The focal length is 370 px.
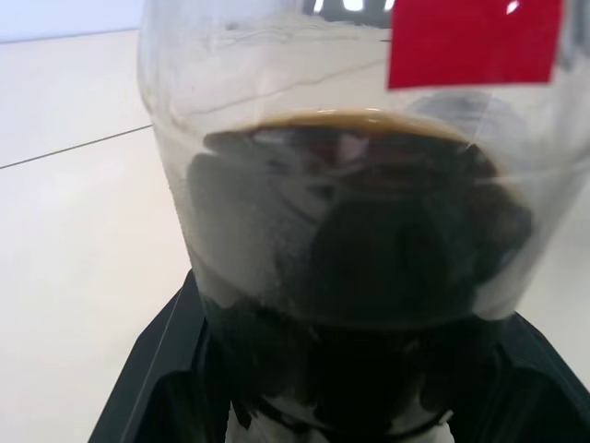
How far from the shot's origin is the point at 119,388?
5.8 centimetres

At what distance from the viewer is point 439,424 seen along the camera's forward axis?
7.0 centimetres

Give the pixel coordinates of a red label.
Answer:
[475,41]

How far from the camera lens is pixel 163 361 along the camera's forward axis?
2.38 inches

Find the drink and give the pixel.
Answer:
(355, 249)

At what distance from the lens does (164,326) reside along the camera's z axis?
0.216 feet

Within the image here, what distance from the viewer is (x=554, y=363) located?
65 millimetres

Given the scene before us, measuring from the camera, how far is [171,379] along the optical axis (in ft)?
0.193
